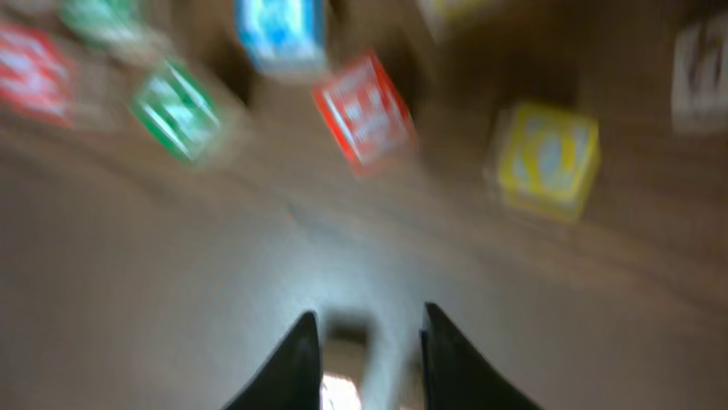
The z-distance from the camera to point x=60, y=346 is 216mm.
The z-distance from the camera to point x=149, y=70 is 184mm.
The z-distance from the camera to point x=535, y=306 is 174mm.
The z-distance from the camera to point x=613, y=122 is 159mm.
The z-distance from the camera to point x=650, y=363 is 171mm.
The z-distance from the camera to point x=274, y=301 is 192mm.
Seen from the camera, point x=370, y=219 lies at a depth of 179mm.
